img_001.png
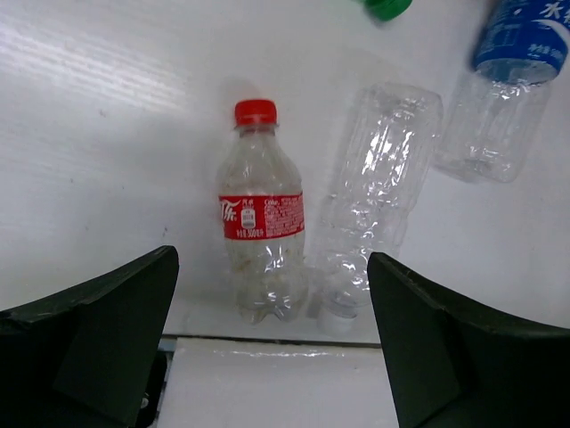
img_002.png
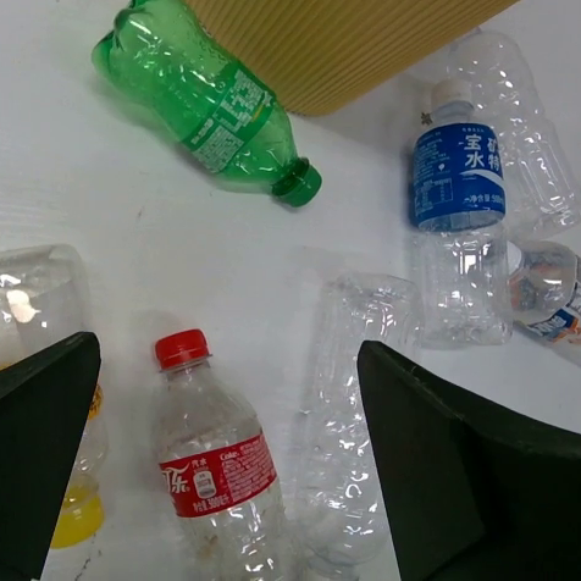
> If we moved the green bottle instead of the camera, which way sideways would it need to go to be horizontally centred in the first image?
Left.
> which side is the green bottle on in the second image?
Left.
